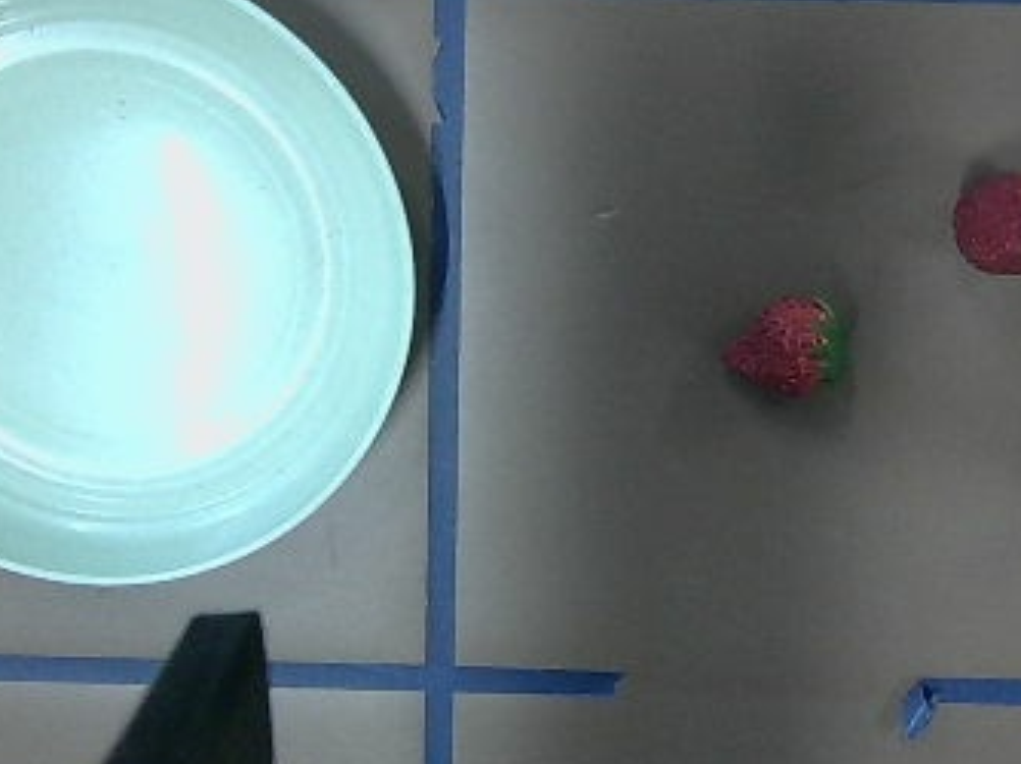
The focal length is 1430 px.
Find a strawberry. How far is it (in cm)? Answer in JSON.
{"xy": [793, 356], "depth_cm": 43.0}
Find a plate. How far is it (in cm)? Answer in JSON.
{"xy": [87, 267], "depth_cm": 44.6}
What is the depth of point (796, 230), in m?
0.449
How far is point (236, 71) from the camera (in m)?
0.427
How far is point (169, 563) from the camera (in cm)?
44.8
